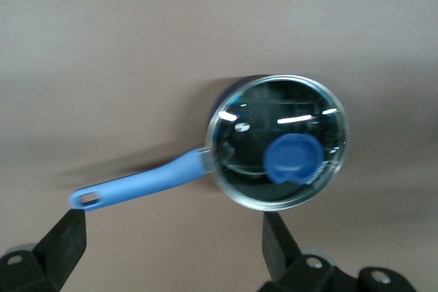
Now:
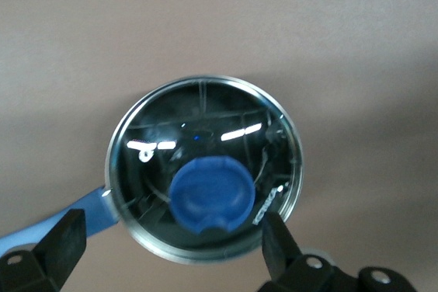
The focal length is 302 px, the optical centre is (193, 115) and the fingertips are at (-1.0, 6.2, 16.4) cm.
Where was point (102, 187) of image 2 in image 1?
[199, 147]
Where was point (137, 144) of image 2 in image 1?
[234, 118]
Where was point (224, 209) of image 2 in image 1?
[299, 170]
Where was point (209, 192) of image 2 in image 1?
[291, 157]
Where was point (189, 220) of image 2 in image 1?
[275, 174]
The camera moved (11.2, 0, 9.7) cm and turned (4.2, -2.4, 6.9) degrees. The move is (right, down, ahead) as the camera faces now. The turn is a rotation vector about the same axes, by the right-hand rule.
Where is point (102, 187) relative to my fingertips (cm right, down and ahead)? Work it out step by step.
In image 1: (199, 147)
Lens distortion: small
Corrected for the turn = (199, 147) rotated by (-4.2, 2.4, -6.9) degrees = (217, 168)
Parallax in x = 217 - 102 = 115 px
Pixels from centre = 217 - 193 = 24 px
Depth = (focal length × move right - pixels from centre × move ahead) / parallax = (302 × 11.2 - 24 × 9.7) / 115 = (3382.4 - 232.8) / 115 = 3149.6 / 115 = 27.4 cm
Right of the camera = (x - centre x) × depth / focal length = (102 - 193) × 27.4 / 302 = -8.3 cm
Down from the camera = (y - centre y) × depth / focal length = (187 - 115) × 27.4 / 302 = 6.5 cm
From the fingertips = (right, down, depth) - fingertips = (-8.3, 6.5, 27.4) - (-1.0, 6.2, 16.4) = (-7.3, 0.3, 11.0) cm
Is that point where the fingertips would close? no
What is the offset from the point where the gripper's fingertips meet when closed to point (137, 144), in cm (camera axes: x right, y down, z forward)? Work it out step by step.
In image 1: (234, 118)
Lens distortion: small
Corrected for the turn = (234, 118) rotated by (-4.2, 2.4, -6.9) degrees = (248, 134)
Parallax in x = 248 - 137 = 111 px
Pixels from centre = 248 - 193 = 55 px
Depth = (focal length × move right - pixels from centre × move ahead) / parallax = (302 × 11.2 - 55 × 9.7) / 111 = (3382.4 - 533.5) / 111 = 2848.9 / 111 = 25.7 cm
Right of the camera = (x - centre x) × depth / focal length = (137 - 193) × 25.7 / 302 = -4.8 cm
Down from the camera = (y - centre y) × depth / focal length = (144 - 115) × 25.7 / 302 = 2.5 cm
From the fingertips = (right, down, depth) - fingertips = (-4.8, 2.5, 25.7) - (-1.0, 6.2, 16.4) = (-3.8, -3.7, 9.3) cm
Is that point where the fingertips would close? no
